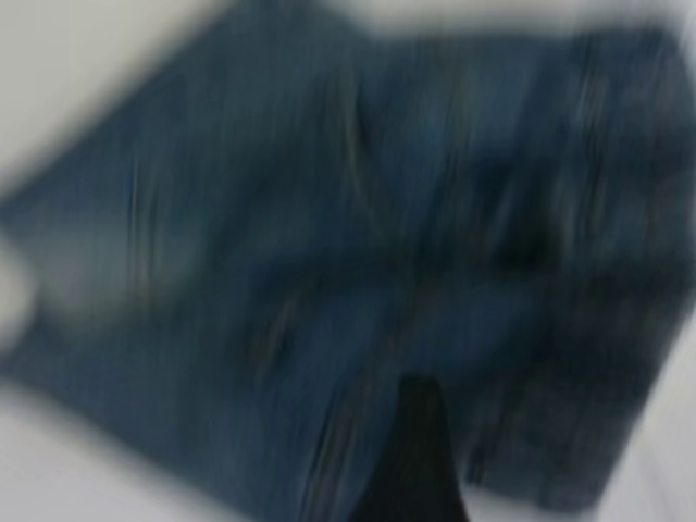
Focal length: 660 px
The depth at the spot at (36, 113) is 30.7 centimetres.
Looking through the camera, the spot at (669, 392) is about 30.3 centimetres away.
The camera sees the spot at (2, 373) at a depth of 29.8 centimetres.
In this image, the depth of the spot at (53, 452) is roughly 29.2 centimetres.
The Euclidean distance from the spot at (665, 452) to the spot at (72, 450) measures 26.1 centimetres.
The distance separating the spot at (669, 392) and the spot at (53, 452) is roughly 27.3 centimetres.
